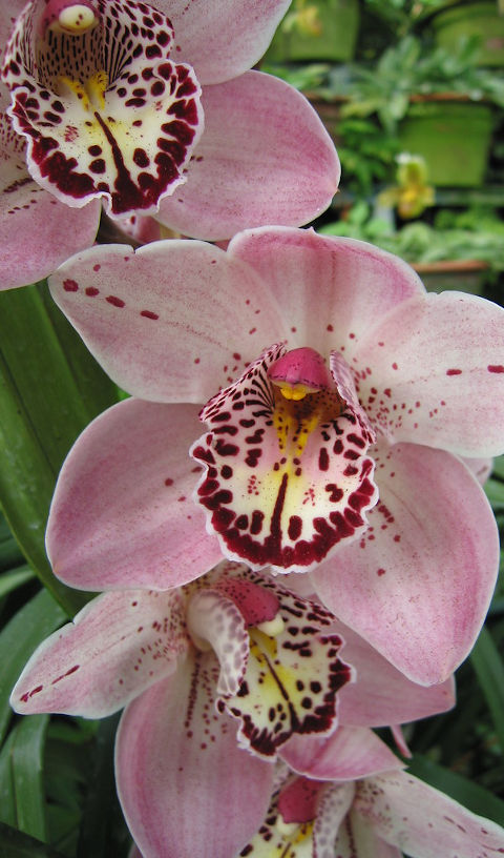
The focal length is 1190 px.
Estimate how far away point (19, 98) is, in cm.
21.7
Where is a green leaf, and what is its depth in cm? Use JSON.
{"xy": [29, 774], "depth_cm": 24.8}
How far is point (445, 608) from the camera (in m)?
0.23
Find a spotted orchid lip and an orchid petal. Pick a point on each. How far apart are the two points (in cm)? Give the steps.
Spotted orchid lip: at (286, 463), depth ≈ 22.7 cm
Orchid petal: at (417, 564), depth ≈ 23.7 cm
Gap in the image plane ≈ 3.3 cm
Depth gap = 23.7 − 22.7 = 1.0 cm
Total distance = √(gap in the image plane² + depth gap²) = √(3.3² + 1.0²) = 3.4 cm
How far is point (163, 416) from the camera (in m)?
0.23
